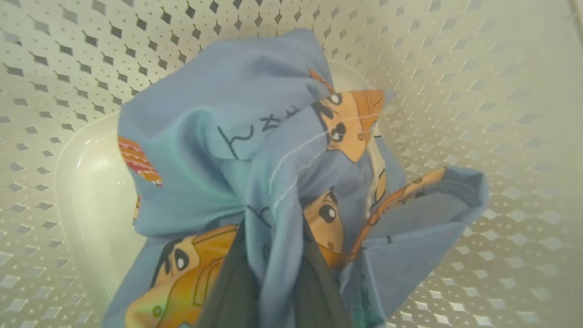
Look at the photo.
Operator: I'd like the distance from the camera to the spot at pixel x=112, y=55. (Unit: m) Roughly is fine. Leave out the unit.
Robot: 0.11
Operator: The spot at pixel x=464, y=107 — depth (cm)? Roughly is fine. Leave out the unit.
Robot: 13
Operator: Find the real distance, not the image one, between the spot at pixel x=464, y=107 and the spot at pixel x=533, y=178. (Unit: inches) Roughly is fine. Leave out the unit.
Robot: 2
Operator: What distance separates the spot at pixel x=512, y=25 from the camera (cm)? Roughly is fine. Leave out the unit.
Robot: 10
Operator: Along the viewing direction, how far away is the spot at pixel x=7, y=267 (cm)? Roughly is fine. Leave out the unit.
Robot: 11
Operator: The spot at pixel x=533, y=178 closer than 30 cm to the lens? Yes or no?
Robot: Yes.
